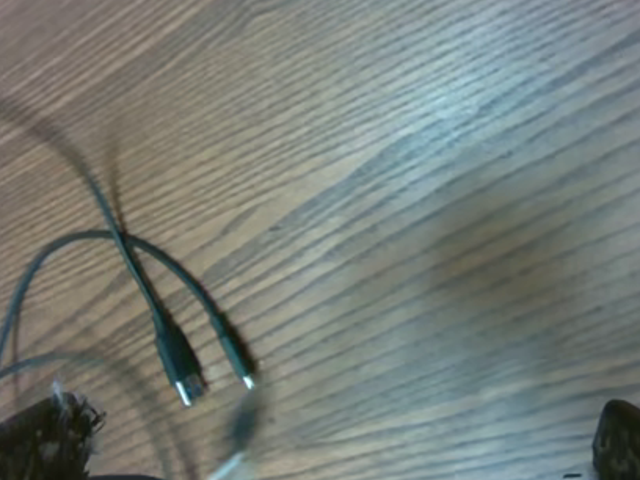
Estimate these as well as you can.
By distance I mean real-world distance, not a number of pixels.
- How much distance lies between the spot at <115, 450> and the spot at <85, 19>, point to point? Roughly is fine.
- I'd say 237 mm.
- Quick one: depth of the spot at <585, 330>? Roughly is fine.
- Depth: 210 mm.
- From where this photo was taken, how far away is the spot at <446, 176>? Roughly is fine.
- Roughly 223 mm.
- Depth to the spot at <463, 294>, please. Roughly is fine.
- I'd estimate 225 mm.
